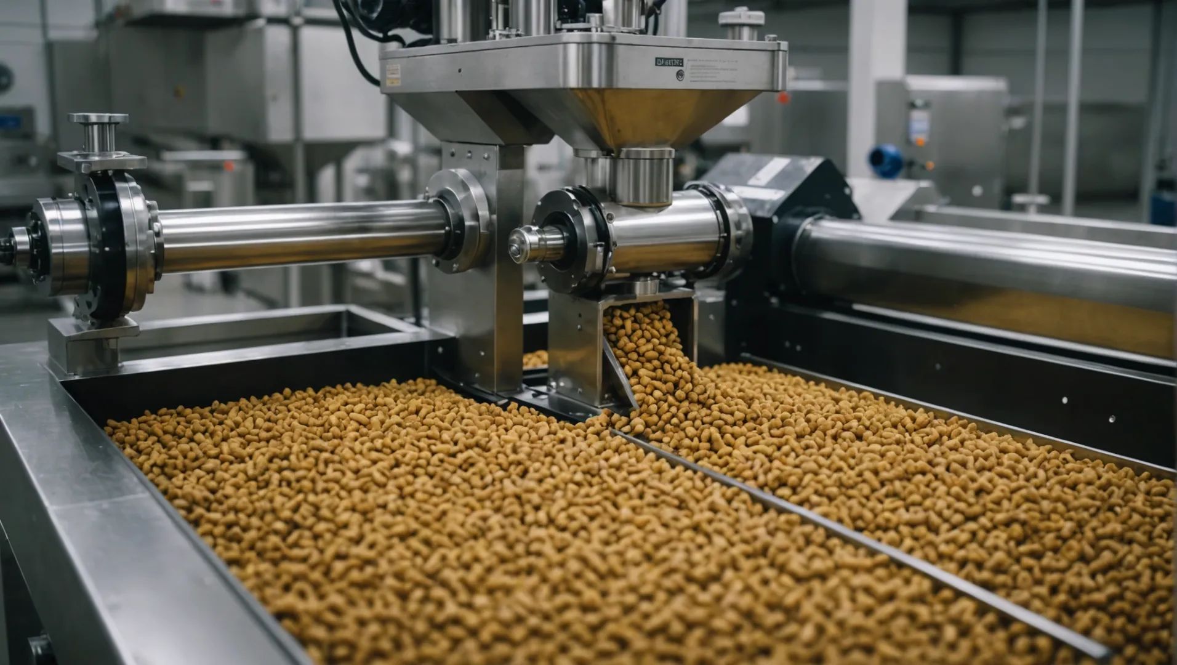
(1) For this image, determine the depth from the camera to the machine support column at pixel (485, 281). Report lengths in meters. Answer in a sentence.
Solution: The machine support column at pixel (485, 281) has a depth from the camera of 1.904 m.
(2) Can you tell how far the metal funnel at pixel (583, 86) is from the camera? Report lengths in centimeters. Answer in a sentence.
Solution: Relative to the camera, the metal funnel at pixel (583, 86) sits at a depth of 163.2 cm.
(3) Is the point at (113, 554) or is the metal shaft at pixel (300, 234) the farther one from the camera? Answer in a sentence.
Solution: Checking the point at (113, 554) against the metal shaft at pixel (300, 234), the farther from the camera turns out to be the metal shaft at pixel (300, 234).
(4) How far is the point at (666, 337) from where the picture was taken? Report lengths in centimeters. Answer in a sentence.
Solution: Relative to the camera, the point at (666, 337) sits at a depth of 187.1 cm.
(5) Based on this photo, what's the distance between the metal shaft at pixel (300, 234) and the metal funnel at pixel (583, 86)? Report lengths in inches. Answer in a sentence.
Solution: The real-world distance between the metal shaft at pixel (300, 234) and the metal funnel at pixel (583, 86) is approximately 16.0 in.
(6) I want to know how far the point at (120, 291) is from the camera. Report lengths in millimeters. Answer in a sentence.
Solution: The z-distance from the camera to the point at (120, 291) is 1730 mm.
